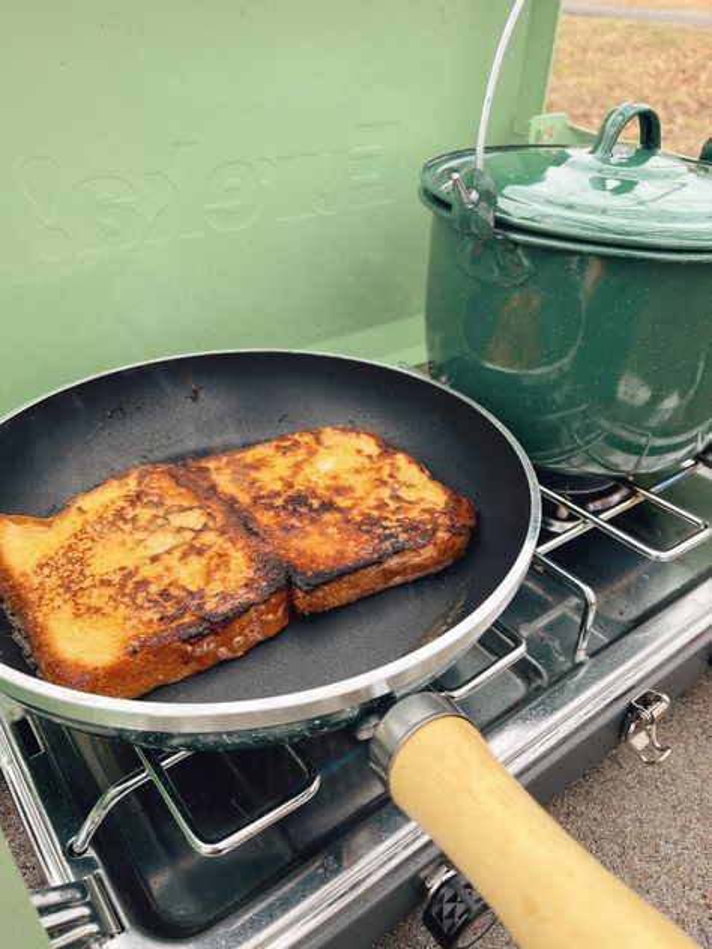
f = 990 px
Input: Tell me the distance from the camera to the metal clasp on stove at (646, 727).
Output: approximately 47.9cm
